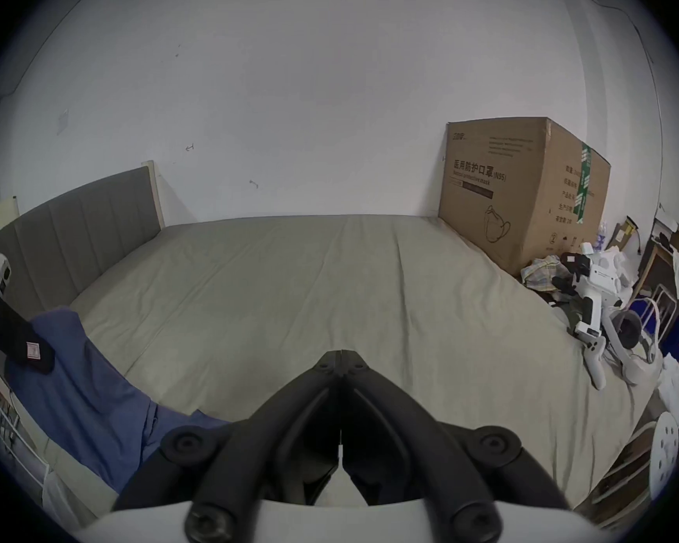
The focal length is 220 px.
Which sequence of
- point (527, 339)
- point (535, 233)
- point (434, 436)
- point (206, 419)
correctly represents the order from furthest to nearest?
point (535, 233), point (527, 339), point (206, 419), point (434, 436)

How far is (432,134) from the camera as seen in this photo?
2.796ft

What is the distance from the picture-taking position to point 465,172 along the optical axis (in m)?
0.777

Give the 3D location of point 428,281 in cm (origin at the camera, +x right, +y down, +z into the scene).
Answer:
(22.1, 2.7, 52.7)

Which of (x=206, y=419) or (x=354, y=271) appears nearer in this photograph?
(x=206, y=419)

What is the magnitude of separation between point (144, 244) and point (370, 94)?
122.6cm

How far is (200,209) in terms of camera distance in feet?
3.186

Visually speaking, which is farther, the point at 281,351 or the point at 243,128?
the point at 243,128

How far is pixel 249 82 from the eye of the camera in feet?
2.243

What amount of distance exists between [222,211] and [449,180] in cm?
112.1

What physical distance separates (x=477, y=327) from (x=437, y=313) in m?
0.089

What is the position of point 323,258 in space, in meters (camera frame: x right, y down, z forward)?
(-0.046, -0.035, 0.627)

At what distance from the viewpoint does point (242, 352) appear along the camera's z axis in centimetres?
33.7

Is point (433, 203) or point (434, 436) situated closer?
point (434, 436)

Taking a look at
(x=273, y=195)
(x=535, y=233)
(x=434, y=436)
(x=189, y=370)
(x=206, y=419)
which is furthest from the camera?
(x=273, y=195)

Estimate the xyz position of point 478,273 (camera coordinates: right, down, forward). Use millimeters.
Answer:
(403, 8, 562)

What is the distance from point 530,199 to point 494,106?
2.461 feet

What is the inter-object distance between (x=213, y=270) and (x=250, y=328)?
0.924 ft

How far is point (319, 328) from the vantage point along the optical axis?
1.295 feet

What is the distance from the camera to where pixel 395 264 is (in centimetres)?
60.1

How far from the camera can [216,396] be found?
260mm

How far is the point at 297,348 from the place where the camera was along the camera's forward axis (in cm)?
35.3

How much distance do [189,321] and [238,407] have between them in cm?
23.1
